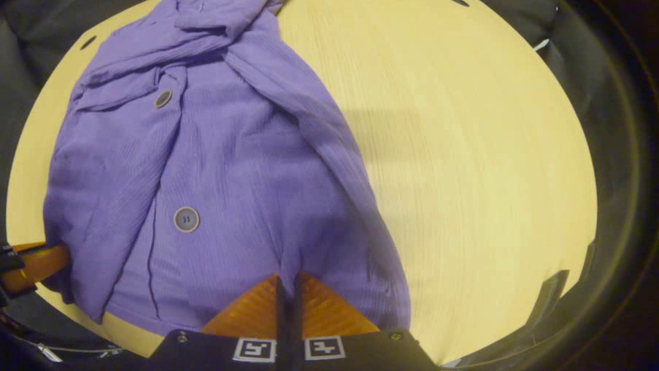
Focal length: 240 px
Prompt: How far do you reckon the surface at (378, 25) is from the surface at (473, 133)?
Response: 18.5 cm.

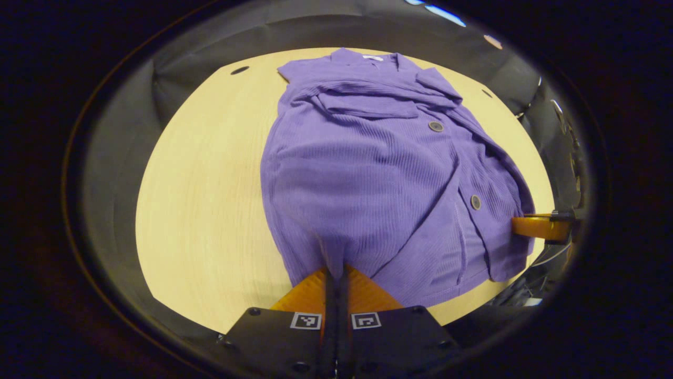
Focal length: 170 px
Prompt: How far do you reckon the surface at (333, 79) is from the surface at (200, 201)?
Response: 26.3 cm.

